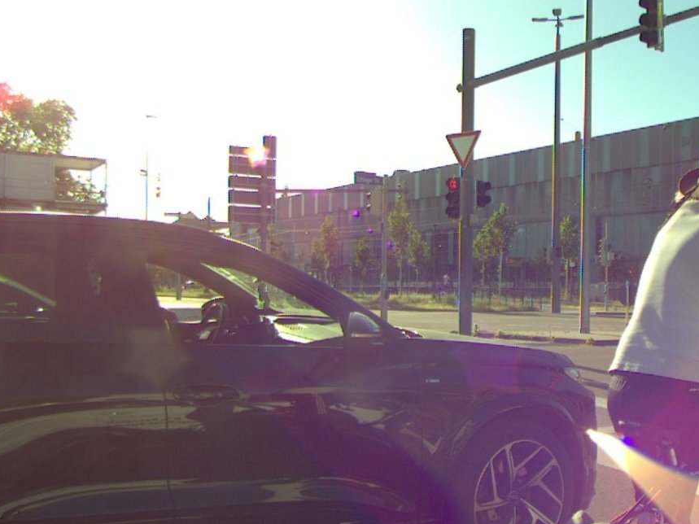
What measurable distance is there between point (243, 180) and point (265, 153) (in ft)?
4.71

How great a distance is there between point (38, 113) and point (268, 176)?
47657 mm

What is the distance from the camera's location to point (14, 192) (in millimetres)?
46651

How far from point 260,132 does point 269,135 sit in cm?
44

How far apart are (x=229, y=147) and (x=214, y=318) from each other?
2911cm

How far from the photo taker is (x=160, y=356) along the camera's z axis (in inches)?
182

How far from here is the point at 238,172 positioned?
3341 centimetres

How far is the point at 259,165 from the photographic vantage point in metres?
33.4

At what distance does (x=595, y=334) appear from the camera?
229 cm

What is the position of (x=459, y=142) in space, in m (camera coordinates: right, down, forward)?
(2.25, -2.32, 16.16)

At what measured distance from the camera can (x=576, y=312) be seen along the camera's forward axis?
229cm

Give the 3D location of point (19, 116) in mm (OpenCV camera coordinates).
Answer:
(-26386, -11224, 67695)

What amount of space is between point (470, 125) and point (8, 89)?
62518 mm

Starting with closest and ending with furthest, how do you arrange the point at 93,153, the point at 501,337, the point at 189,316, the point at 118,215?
the point at 118,215 < the point at 501,337 < the point at 189,316 < the point at 93,153

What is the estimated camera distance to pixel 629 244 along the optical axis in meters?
2.31

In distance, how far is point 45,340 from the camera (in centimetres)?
302

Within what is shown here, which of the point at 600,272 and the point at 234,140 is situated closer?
the point at 600,272

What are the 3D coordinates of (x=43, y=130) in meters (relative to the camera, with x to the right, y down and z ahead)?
(-25.67, -10.65, 70.84)

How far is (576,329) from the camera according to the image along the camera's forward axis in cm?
235

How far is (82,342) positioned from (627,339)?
198 cm

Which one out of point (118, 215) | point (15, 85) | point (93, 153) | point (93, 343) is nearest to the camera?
point (93, 343)

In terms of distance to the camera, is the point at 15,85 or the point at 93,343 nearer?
the point at 93,343

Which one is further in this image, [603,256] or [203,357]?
[203,357]
